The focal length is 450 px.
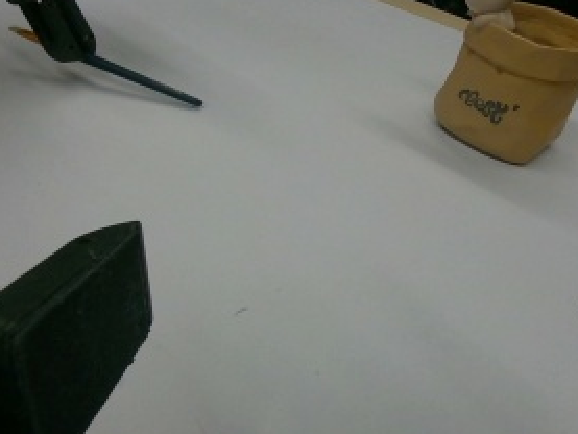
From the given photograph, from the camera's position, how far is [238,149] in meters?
0.281

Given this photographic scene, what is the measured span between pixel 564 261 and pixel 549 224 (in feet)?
0.090

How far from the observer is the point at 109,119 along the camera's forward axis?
0.299 m

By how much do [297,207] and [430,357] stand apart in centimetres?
10.4

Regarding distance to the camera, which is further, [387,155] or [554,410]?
[387,155]

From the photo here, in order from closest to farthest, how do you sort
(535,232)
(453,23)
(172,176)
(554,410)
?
(554,410), (535,232), (172,176), (453,23)

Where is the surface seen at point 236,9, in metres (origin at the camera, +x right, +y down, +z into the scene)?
(-0.052, -0.209, 0.458)

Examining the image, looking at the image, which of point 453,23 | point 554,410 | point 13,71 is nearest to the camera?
point 554,410

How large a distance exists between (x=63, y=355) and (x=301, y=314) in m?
0.136

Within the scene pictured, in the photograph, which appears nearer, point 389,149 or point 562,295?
point 562,295

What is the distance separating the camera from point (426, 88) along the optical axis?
1.152ft

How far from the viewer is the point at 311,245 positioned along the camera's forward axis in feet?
0.732

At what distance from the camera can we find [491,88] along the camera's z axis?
25.7cm

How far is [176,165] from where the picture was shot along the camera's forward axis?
26.6 cm

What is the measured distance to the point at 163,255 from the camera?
217 millimetres

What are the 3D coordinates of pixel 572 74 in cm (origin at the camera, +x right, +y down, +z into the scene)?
(15.6, -7.8, 23.4)

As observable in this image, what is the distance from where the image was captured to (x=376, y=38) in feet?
1.380

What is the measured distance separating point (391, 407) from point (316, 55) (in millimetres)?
306

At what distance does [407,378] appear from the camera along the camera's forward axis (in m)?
0.172

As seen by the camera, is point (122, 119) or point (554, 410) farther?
point (122, 119)

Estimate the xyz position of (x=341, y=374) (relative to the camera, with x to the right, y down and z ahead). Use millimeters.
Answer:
(20, 61, 174)

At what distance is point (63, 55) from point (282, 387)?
0.884 ft

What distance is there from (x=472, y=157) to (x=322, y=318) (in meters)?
0.159
